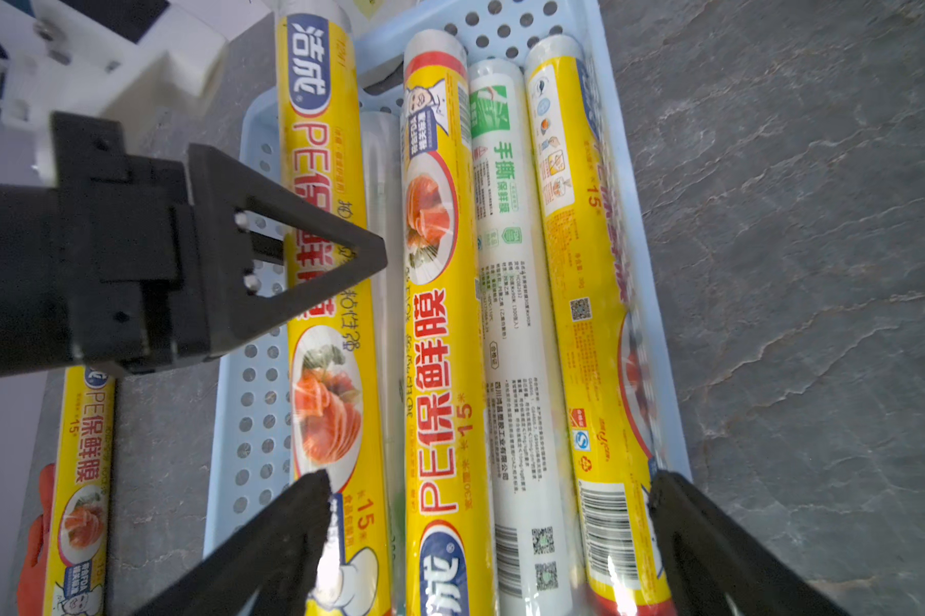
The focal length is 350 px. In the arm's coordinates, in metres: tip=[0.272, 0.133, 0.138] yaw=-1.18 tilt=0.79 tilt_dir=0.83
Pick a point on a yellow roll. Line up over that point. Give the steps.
Yellow roll: at (321, 320)
Spot straight below the gripper: (553, 450)
Offset right in the image ≈ -0.090 m
Offset up in the image ≈ 0.055 m
Image right, in the arm's axes = (cos(yaw), sin(yaw)) = (cos(-1.18), sin(-1.18)) = (0.381, -0.925)
Image up, in the arm's axes = (-sin(yaw), cos(yaw)) = (0.925, 0.381)
Move = offset right · image right + offset up · image up = -0.090 · (0.381, -0.925) + 0.055 · (0.925, 0.381) = (0.017, 0.104) m
New position = tip + move = (0.272, 0.133) + (0.017, 0.104) = (0.289, 0.237) m
Distance to move = √(0.017² + 0.104²) = 0.105 m
Lined up already (within 0.02 m)? 0.105 ≥ 0.02, so no
